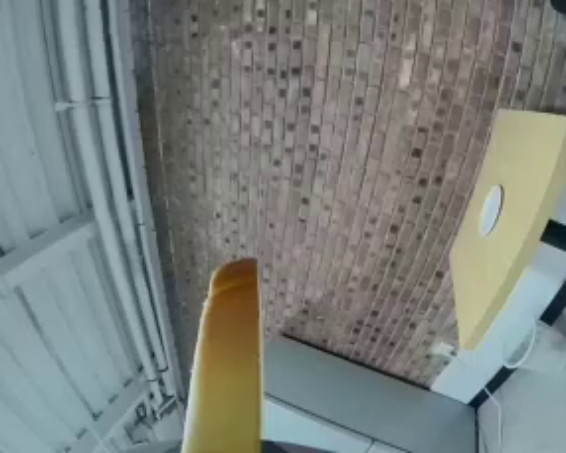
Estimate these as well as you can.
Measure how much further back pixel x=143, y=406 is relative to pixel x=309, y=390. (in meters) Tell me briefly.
From the viewpoint, pixel x=143, y=406 is farther than pixel x=309, y=390 by approximately 1.30 meters.
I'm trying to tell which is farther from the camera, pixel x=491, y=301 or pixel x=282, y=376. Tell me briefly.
Between pixel x=491, y=301 and pixel x=282, y=376, the object deeper in the scene is pixel x=282, y=376.
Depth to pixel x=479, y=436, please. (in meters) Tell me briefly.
From the lens, pixel x=479, y=436 is about 1.46 meters away.
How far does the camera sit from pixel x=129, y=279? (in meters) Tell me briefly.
The distance between the lens and pixel x=129, y=279 is 2.10 meters.
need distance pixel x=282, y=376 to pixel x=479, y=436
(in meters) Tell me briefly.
Pixel x=282, y=376 and pixel x=479, y=436 are 1.35 meters apart.
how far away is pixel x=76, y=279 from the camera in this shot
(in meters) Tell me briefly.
The distance between the lens and pixel x=76, y=279 is 1.99 meters.
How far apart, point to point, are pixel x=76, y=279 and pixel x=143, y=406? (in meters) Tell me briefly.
The segment joining pixel x=76, y=279 and pixel x=143, y=406 has a length of 2.12 meters.
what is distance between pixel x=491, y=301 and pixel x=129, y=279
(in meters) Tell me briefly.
The estimated distance from pixel x=129, y=279 to pixel x=491, y=301 is 2.23 meters.
